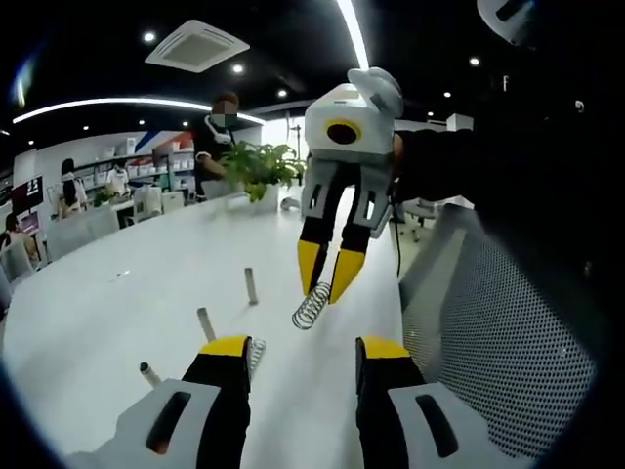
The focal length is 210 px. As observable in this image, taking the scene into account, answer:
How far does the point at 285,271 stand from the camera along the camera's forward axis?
39.5 centimetres

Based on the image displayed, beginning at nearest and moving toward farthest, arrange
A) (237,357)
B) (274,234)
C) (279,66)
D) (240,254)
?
(237,357)
(240,254)
(274,234)
(279,66)

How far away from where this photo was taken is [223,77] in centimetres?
255.0

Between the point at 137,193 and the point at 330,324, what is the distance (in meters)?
2.991

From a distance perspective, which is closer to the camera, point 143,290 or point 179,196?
point 143,290

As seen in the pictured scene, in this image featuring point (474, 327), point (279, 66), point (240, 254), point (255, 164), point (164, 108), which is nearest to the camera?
point (474, 327)

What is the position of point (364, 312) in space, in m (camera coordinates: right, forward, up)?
(0.079, 0.276, -0.100)

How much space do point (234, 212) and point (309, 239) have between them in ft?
2.707

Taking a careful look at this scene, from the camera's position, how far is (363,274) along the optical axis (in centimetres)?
38.0

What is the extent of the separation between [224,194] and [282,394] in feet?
4.814

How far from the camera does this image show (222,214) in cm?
90.1

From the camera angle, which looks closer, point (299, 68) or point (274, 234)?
point (274, 234)

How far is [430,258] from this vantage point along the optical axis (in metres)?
0.291

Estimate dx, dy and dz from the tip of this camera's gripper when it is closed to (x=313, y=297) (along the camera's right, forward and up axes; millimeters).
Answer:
(0, 52, 13)

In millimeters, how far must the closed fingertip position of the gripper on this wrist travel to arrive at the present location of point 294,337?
132

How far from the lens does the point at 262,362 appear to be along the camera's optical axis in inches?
7.63

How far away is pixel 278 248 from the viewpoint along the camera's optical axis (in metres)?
0.499

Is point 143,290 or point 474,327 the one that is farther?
point 143,290

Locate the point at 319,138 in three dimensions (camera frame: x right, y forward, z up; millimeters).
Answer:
(8, 154, 85)

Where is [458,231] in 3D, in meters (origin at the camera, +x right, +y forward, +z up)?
(0.213, 0.240, 0.016)

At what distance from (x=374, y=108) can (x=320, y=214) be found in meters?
0.100

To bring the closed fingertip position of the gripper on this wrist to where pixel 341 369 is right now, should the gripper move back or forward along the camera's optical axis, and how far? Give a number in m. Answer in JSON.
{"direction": "forward", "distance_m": 0.069}

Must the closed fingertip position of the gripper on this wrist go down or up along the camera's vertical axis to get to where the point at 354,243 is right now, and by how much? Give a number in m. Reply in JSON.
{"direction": "up", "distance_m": 0.057}

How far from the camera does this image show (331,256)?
46.1cm

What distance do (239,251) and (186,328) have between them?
0.903ft

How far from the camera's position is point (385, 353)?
0.086 meters

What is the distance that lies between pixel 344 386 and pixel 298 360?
0.059 meters
